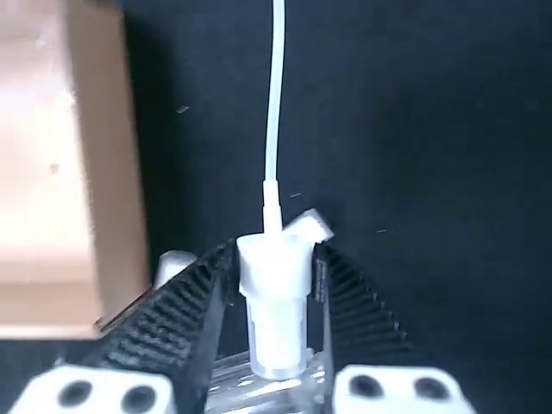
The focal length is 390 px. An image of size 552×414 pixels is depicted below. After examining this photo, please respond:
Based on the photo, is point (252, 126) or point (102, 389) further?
point (252, 126)

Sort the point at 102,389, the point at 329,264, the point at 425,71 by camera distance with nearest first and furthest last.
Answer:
the point at 102,389, the point at 329,264, the point at 425,71

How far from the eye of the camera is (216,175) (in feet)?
0.662

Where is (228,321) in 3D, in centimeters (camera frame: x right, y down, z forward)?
(-3.0, 6.3, 21.4)

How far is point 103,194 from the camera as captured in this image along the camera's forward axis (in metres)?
0.176

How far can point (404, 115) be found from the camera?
183 mm

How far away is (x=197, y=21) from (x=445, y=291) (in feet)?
0.589

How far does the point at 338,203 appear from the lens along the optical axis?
0.195 m

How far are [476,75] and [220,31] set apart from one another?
4.74 inches

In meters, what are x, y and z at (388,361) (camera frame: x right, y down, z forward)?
(0.023, 0.033, 0.084)

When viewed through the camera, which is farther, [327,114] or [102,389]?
[327,114]

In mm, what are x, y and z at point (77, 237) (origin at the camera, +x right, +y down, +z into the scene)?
(-116, 17, 220)

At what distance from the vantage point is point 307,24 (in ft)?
0.596

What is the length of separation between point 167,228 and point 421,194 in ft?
0.435

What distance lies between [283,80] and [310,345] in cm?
13.9

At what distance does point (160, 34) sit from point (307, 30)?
2.86 inches

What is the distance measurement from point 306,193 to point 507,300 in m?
0.111

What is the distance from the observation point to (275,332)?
0.129 m

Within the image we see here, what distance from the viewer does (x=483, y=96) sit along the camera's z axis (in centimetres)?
17.6

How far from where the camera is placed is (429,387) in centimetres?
7.6

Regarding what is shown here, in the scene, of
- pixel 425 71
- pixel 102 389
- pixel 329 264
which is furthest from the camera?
pixel 425 71

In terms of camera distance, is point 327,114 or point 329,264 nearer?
point 329,264

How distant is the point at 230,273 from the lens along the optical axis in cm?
12.5
